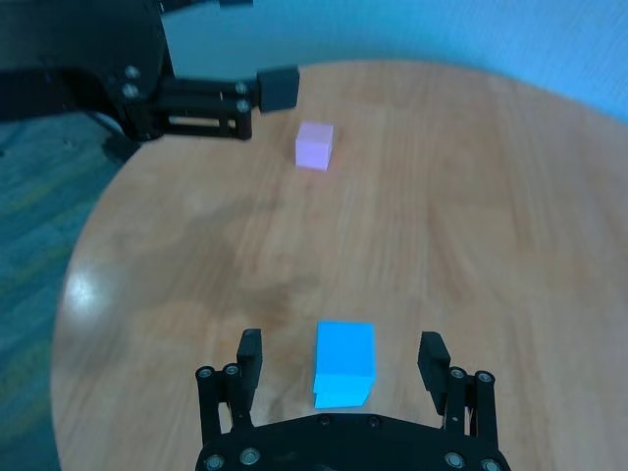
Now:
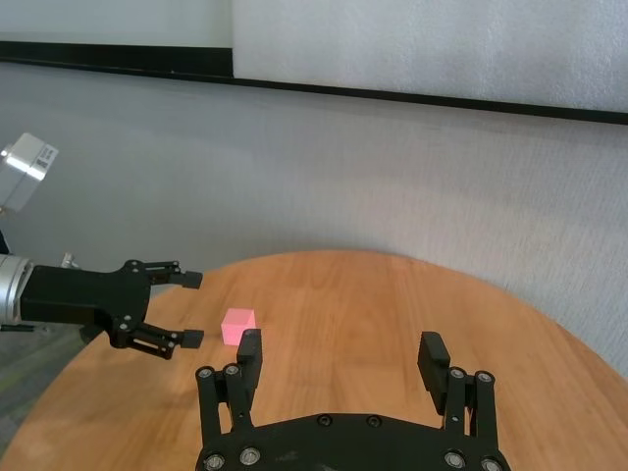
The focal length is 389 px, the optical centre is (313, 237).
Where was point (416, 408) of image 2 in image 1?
[529, 256]
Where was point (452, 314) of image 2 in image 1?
[568, 152]
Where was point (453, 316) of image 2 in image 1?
[569, 154]
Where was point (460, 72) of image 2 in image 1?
out of view
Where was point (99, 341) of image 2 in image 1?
[147, 154]
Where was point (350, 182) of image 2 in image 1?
out of view
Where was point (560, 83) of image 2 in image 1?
out of view
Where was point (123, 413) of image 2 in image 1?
[191, 237]
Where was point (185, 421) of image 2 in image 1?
[265, 250]
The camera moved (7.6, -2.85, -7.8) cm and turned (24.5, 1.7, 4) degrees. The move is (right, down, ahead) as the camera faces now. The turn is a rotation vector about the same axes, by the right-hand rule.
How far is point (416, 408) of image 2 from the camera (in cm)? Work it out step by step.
Match in image 1: (529, 256)
Lens distortion: small
Without the rotation = (529, 256) rotated by (-24.5, -1.7, -4) degrees = (544, 418)
Disparity in x = 544 - 416 = 128 px
Pixels from centre = 544 - 313 = 231 px
Depth = (focal length * move right - pixels from centre * move ahead) / disparity = (389 * 7.6 - 231 * (-7.8)) / 128 = (2956.4 - (-1801.8)) / 128 = 4758.2 / 128 = 37.2 cm
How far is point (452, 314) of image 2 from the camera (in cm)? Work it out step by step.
Match in image 1: (568, 152)
Lens distortion: small
Without the rotation = (568, 152) rotated by (-24.5, -1.7, -4) degrees = (549, 304)
Disparity in x = 549 - 452 = 97 px
Pixels from centre = 549 - 313 = 236 px
Depth = (focal length * move right - pixels from centre * move ahead) / disparity = (389 * 7.6 - 236 * (-7.8)) / 97 = (2956.4 - (-1840.8)) / 97 = 4797.2 / 97 = 49.5 cm
